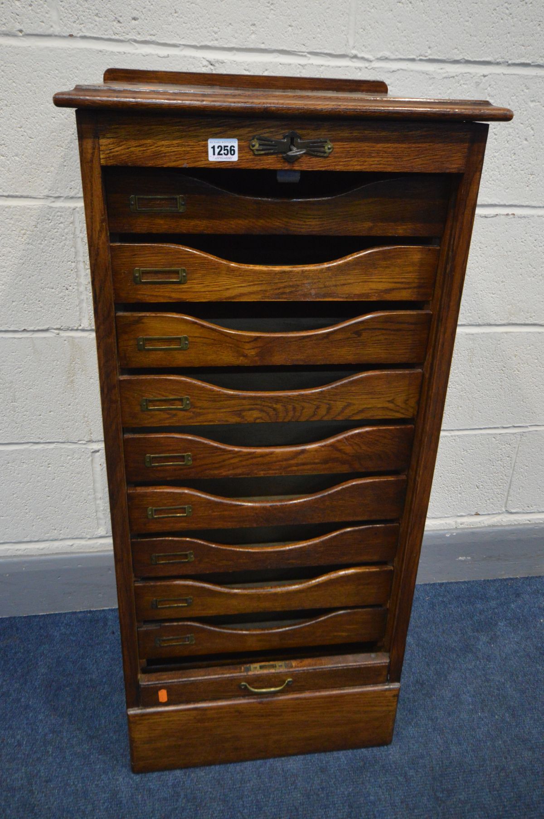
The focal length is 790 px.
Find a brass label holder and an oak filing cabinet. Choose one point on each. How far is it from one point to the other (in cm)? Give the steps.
Brass label holder: pixel (163, 270), depth ≈ 103.9 cm
Oak filing cabinet: pixel (270, 393), depth ≈ 113.1 cm
Difference across the image ≈ 21.1 cm
Depth difference = 113.1 - 103.9 = 9.2 cm
Total distance = sqrt(difference across the image^2 + depth difference^2) = sqrt(21.1^2 + 9.2^2) = 23.0 cm
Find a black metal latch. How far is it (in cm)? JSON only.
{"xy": [290, 146], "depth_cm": 98.3}
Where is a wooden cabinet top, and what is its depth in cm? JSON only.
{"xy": [266, 97], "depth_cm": 98.1}
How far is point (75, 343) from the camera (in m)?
1.480
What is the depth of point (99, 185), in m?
0.977
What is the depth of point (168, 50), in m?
1.318
